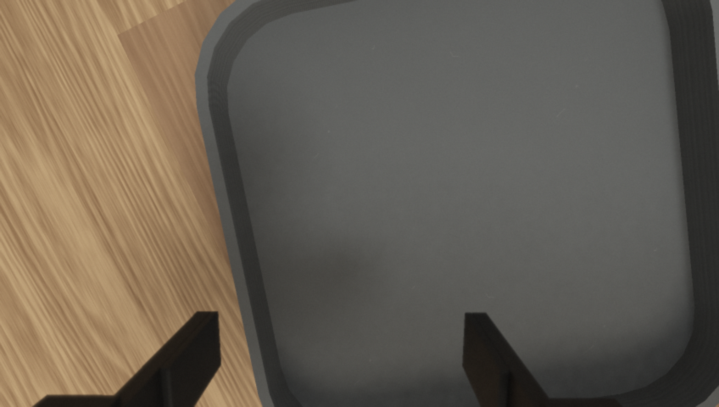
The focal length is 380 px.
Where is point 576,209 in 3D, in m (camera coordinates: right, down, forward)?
(0.142, 0.004, 0.246)

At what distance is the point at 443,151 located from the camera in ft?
0.807

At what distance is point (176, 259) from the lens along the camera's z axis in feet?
0.869

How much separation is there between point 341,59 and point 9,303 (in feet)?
0.965

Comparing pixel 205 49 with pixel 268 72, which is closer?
pixel 205 49

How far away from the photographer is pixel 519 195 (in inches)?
9.72

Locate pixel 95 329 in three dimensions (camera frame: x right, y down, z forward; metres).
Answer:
(-0.191, 0.091, 0.273)

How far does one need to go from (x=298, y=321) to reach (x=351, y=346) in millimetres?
41

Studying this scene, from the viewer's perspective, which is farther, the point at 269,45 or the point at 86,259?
the point at 86,259

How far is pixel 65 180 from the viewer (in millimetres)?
262

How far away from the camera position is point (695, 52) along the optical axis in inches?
8.55

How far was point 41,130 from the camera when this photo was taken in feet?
0.851

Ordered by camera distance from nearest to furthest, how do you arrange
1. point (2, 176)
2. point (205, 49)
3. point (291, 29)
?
1. point (205, 49)
2. point (291, 29)
3. point (2, 176)

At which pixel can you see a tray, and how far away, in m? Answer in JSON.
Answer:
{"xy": [469, 194], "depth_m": 0.248}

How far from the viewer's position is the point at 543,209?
0.247 meters

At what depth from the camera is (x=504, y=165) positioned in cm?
24.5

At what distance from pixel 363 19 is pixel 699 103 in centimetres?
20.5

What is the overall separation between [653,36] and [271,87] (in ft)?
0.789
